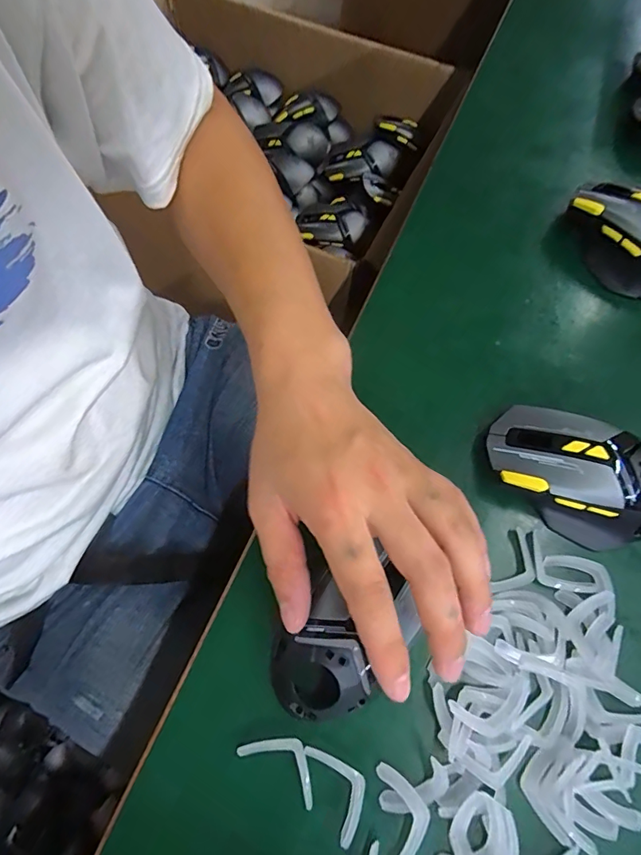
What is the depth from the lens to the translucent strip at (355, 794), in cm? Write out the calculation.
Opposite edges: (306, 746), (346, 850)
Physical size across the view ≈ 6.0 cm
Size in pixels = √((346 − 306)² + (850 − 746)²) = 111 px
Focal length ≈ 450 px
Depth = focal length × physical size / size in pixels = 450 × 6.0 / 111 = 24.3 cm
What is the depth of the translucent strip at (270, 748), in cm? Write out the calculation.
Opposite edges: (238, 747), (313, 806)
Physical size across the view ≈ 5.2 cm
Size in pixels = √((313 − 238)² + (806 − 747)²) = 95 px
Depth = focal length × physical size / size in pixels = 450 × 5.2 / 95 = 24.6 cm
